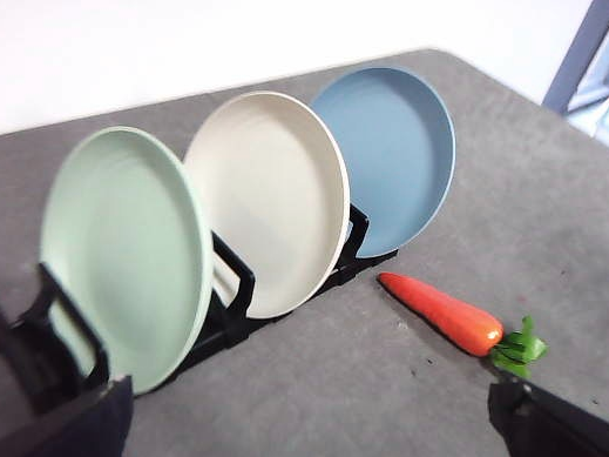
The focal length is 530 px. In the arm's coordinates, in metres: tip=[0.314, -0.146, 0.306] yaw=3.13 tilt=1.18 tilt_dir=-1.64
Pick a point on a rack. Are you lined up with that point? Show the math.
Rack: at (32, 340)
Going straight down, the gripper lands: below the image
Gap right in the image: about -0.198 m
Gap up in the image: about 0.210 m
Image right, in the arm's axes = (cos(yaw), sin(yaw)) = (cos(3.13), sin(3.13)) = (-1.000, 0.012)
Image up, in the arm's axes = (-sin(yaw), cos(yaw)) = (-0.012, -1.000)
Move = gap right * image right + gap up * image up = -0.198 * (-1.000, 0.012) + 0.210 * (-0.012, -1.000) = (0.195, -0.212) m
Goal = tip + move = (0.314, -0.146) + (0.195, -0.212) = (0.509, -0.358) m
Length of the move = sqrt(0.195^2 + (-0.212)^2) = 0.288 m
Lined up (within 0.02 m)? 0.288 >= 0.02, so no
